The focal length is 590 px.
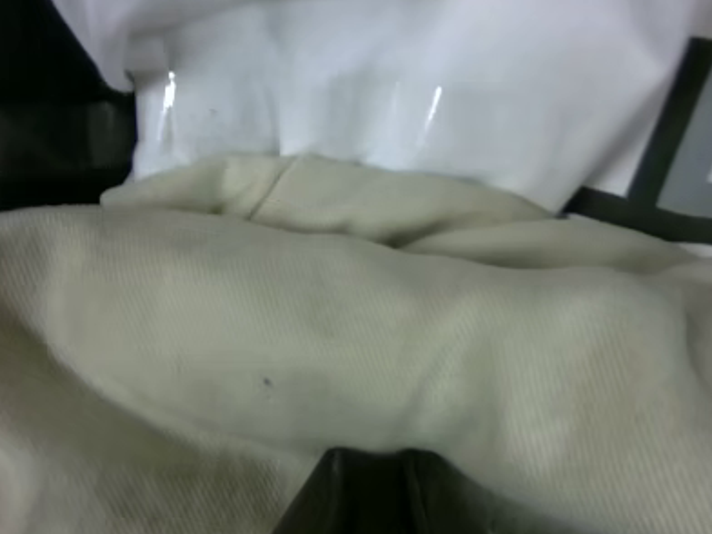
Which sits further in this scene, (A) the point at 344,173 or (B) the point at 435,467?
(A) the point at 344,173

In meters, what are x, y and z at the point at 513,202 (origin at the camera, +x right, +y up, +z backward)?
(0.029, 0.012, -0.107)

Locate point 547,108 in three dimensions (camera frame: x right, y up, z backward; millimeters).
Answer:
(34, 28, -102)

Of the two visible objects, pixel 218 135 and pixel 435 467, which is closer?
pixel 435 467

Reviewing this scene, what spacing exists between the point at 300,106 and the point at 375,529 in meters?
0.07

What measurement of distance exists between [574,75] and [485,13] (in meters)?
0.02

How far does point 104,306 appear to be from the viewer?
96mm

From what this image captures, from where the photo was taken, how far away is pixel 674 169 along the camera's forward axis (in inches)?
4.29

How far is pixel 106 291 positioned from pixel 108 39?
43 millimetres

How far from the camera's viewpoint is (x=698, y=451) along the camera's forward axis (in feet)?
0.24

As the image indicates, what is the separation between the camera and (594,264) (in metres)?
0.10

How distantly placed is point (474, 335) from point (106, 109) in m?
0.08

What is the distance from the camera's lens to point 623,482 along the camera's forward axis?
0.246ft

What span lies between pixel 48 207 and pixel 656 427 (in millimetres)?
103

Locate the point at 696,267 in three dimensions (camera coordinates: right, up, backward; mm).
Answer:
(59, 0, -99)

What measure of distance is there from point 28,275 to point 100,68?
39mm

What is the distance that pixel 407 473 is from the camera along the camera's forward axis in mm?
83

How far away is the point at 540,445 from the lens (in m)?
0.08

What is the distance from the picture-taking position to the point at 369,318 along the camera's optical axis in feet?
0.29

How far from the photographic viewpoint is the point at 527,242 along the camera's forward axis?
102 mm
